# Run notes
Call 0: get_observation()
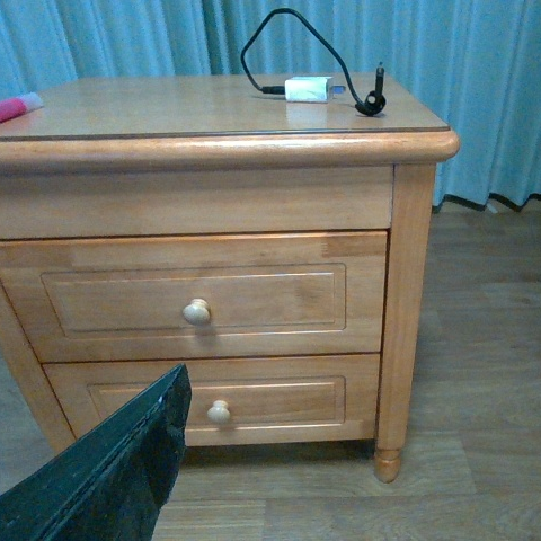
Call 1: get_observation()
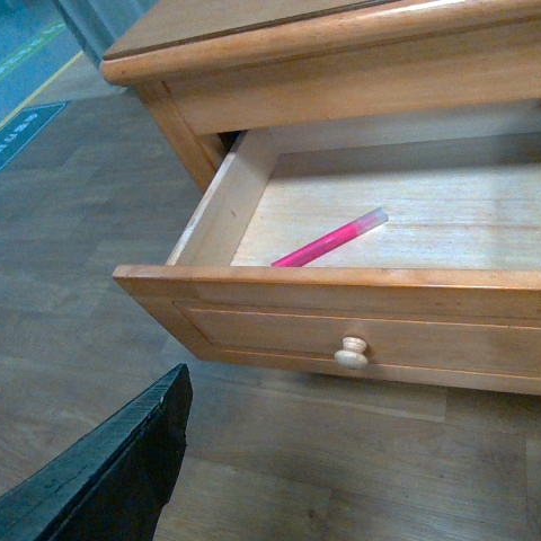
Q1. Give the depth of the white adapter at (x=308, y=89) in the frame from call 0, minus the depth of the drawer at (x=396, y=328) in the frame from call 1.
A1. 16.6 centimeters

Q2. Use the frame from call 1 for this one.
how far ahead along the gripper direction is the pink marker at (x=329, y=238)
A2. approximately 33.6 centimeters

